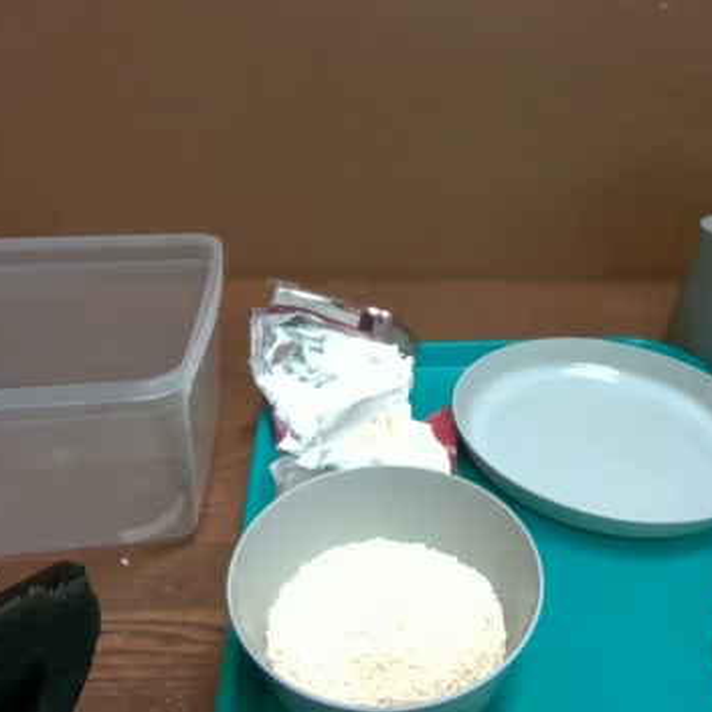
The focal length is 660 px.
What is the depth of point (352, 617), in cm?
26.8
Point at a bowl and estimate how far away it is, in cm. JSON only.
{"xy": [401, 504], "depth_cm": 30.3}
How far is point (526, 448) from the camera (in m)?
0.392
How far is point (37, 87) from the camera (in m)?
0.539
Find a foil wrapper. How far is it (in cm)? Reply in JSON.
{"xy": [334, 346], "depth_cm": 39.0}
